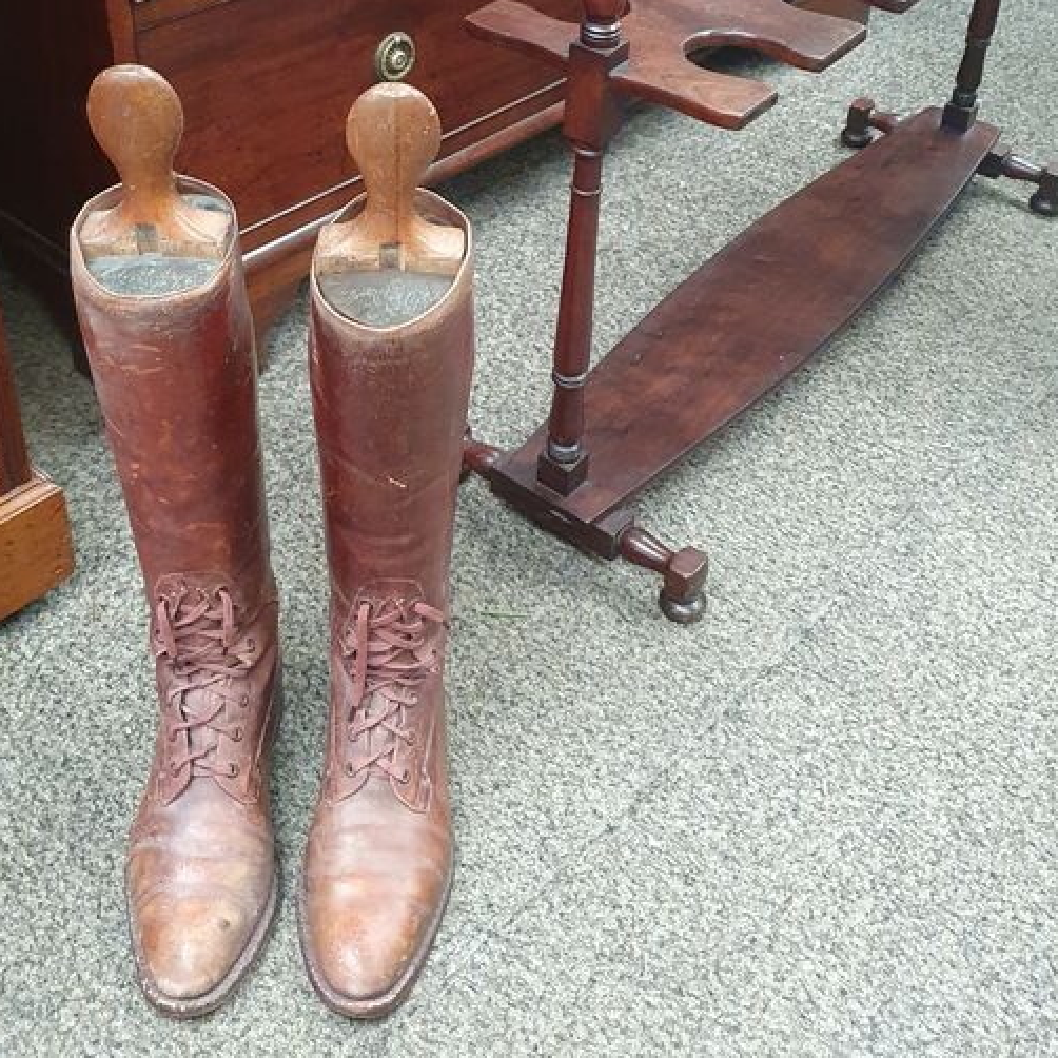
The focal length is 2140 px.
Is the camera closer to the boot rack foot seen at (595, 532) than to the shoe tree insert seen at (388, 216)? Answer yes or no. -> No.
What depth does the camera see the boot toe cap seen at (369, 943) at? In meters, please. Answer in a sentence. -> The camera sees the boot toe cap seen at (369, 943) at a depth of 1.185m.
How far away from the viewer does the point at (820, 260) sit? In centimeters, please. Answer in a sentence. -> The distance from the camera to the point at (820, 260) is 176.0cm.
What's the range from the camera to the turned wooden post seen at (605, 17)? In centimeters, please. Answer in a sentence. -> The turned wooden post seen at (605, 17) has a depth from the camera of 131.0cm.
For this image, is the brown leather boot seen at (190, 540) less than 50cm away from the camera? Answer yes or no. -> No.
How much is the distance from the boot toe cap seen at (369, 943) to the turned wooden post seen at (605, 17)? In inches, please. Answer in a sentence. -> The actual distance between the boot toe cap seen at (369, 943) and the turned wooden post seen at (605, 17) is close to 21.9in.
